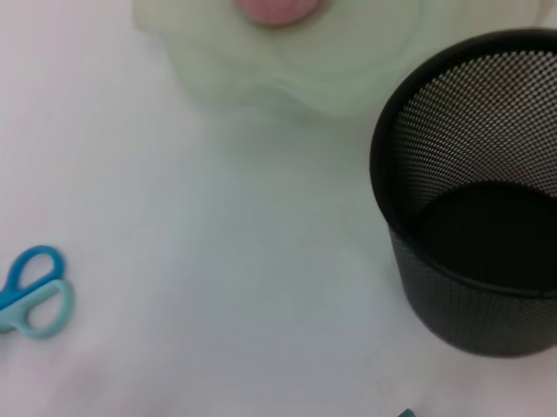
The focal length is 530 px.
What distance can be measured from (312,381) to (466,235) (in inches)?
3.71

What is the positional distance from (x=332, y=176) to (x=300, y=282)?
0.192 ft

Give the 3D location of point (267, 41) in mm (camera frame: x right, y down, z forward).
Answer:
(-10, -99, 311)

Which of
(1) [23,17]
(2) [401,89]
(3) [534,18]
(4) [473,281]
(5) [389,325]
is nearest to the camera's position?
(4) [473,281]

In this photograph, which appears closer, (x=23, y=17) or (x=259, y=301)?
(x=259, y=301)

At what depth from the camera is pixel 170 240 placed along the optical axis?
0.286 meters

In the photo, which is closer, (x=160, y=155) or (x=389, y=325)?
(x=389, y=325)

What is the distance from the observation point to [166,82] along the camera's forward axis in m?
0.334

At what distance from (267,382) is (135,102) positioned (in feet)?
0.639

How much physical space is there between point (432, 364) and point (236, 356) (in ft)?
0.291

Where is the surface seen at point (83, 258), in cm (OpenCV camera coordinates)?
(-11.2, 2.7, 29.7)

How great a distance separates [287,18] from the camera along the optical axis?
30.1 cm

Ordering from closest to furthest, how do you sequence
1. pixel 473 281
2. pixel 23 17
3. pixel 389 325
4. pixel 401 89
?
1. pixel 473 281
2. pixel 401 89
3. pixel 389 325
4. pixel 23 17

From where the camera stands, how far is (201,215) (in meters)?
0.286

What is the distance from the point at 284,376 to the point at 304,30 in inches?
7.67

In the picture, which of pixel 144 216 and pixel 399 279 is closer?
pixel 399 279

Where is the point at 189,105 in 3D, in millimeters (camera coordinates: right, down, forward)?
(-58, -64, 321)

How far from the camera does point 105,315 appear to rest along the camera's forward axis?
10.94 inches

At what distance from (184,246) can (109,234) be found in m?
0.049

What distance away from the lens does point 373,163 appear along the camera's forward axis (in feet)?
0.505

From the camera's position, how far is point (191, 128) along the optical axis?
0.314 m

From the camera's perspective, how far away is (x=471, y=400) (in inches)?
8.47

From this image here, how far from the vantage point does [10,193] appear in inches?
13.09
